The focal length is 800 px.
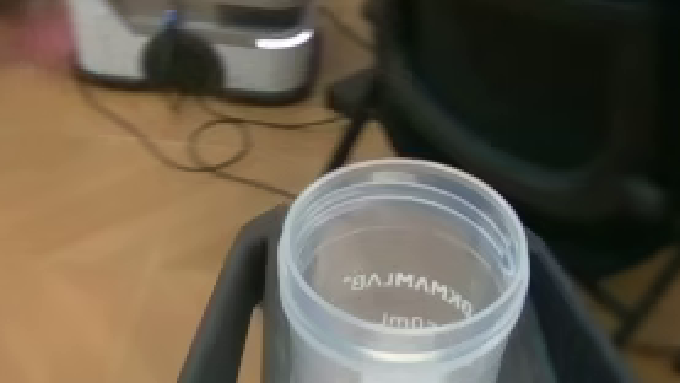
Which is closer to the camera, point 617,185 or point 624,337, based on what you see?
point 617,185

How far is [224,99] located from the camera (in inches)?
75.68

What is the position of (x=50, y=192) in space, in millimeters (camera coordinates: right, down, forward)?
(-595, 4, 1619)

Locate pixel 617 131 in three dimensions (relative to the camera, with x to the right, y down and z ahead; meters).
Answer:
(0.279, -0.059, 0.814)

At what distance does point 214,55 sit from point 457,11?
1015 millimetres

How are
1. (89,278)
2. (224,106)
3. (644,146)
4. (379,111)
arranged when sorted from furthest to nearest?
(224,106), (89,278), (379,111), (644,146)

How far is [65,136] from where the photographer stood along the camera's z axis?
1771 millimetres

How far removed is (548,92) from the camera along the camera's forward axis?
86.0cm

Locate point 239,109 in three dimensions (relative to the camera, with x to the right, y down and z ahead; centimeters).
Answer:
(-23.9, -19.0, 190.0)

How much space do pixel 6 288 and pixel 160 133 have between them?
53.8cm

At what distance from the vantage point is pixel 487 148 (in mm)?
967

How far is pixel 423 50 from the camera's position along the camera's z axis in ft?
3.43

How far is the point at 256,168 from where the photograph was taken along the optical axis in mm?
1738

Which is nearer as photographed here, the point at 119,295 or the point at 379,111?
the point at 379,111

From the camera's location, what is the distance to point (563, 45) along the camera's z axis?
0.79m

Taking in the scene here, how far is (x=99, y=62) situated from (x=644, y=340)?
1344mm

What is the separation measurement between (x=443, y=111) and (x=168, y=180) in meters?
0.82

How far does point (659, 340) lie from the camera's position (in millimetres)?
1441

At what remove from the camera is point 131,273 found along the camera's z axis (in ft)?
4.79

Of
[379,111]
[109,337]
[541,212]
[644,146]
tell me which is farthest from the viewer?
[109,337]

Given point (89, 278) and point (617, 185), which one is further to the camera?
point (89, 278)

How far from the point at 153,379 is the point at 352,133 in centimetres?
51.7

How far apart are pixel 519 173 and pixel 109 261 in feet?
2.82
